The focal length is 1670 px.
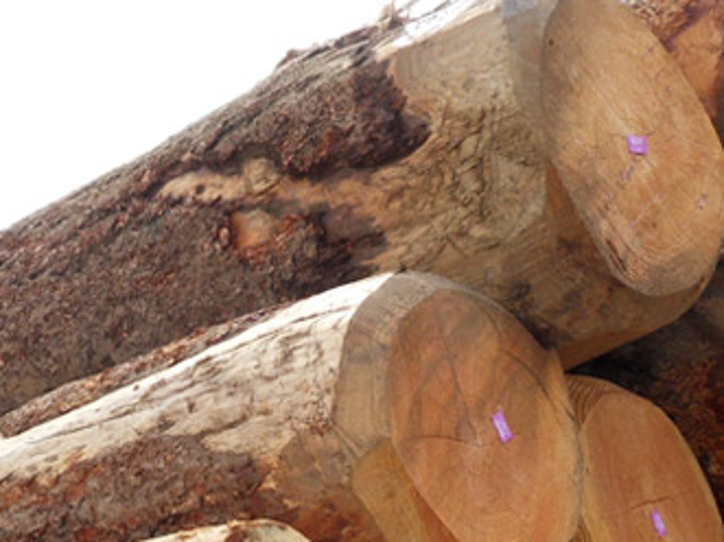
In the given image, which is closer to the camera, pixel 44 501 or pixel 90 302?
pixel 44 501

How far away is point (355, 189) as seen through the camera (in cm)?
225

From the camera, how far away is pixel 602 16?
2.25 meters

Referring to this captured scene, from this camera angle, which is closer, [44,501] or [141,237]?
[44,501]

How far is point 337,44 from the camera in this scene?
2414 millimetres

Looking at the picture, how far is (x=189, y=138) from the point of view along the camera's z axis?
8.36 feet

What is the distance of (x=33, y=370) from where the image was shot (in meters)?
2.68

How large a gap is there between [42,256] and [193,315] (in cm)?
38

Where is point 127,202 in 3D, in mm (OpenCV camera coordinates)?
(-366, -108, 2610)

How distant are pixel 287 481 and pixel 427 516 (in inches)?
6.4

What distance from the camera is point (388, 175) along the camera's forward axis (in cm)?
222

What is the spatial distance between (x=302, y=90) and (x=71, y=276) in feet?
1.83

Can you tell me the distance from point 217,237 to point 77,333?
0.33 m

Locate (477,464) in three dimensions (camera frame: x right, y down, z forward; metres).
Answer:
(0.13, 0.22, 1.91)

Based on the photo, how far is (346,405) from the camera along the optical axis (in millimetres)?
1769

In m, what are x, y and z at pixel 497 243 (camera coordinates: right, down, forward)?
(0.17, -0.03, 2.13)

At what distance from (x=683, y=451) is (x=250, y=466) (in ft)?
2.91

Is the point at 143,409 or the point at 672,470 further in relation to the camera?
the point at 672,470

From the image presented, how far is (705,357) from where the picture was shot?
2597 millimetres

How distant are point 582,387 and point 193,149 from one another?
2.23 feet

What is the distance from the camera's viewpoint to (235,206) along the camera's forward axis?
7.89 feet
